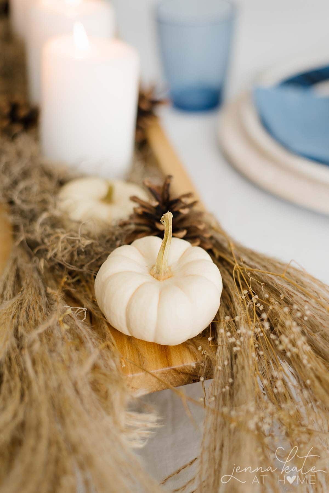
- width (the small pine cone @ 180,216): 0.053 m
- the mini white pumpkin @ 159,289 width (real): 0.075 m
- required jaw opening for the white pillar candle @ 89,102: 0.077 m
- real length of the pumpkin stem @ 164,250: 0.041 m
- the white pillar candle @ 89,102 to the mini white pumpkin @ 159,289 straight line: 0.208 m
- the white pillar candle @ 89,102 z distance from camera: 0.552 m
